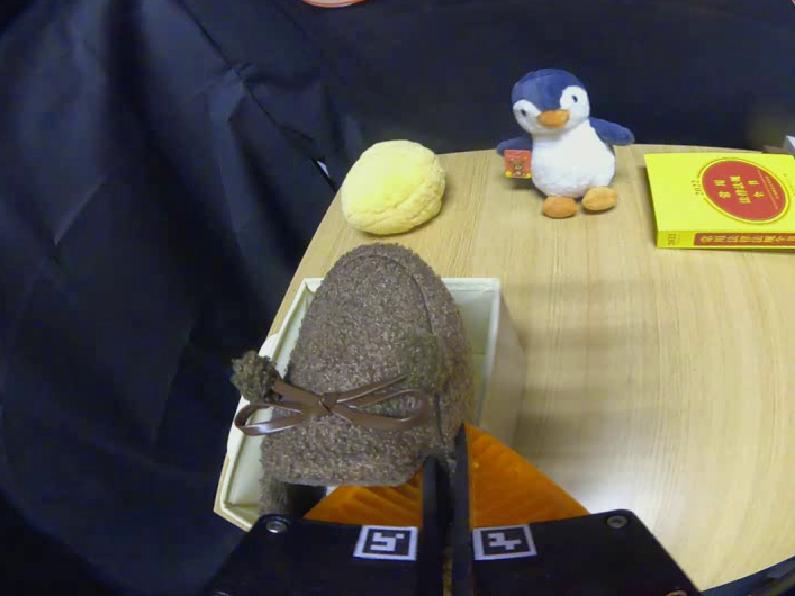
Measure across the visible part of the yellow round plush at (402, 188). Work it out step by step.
Real span ≈ 15.6 cm
Endpoints: (341, 188), (444, 188)
Span in pixels = 444 - 341 = 103 px
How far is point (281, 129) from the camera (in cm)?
79.2
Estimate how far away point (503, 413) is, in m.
0.287
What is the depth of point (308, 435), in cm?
11.3
